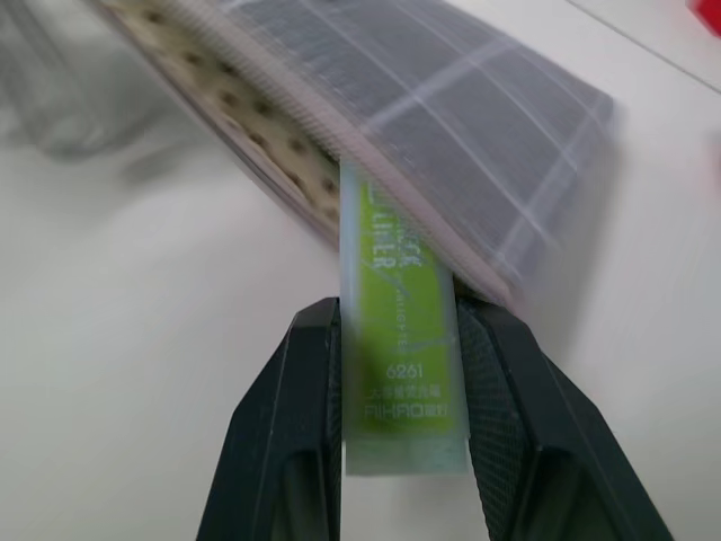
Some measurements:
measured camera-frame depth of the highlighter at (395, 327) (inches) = 3.4
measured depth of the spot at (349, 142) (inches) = 3.7
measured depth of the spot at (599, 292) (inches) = 6.0
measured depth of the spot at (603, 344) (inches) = 5.7
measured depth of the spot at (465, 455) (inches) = 3.1
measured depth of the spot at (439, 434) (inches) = 3.1
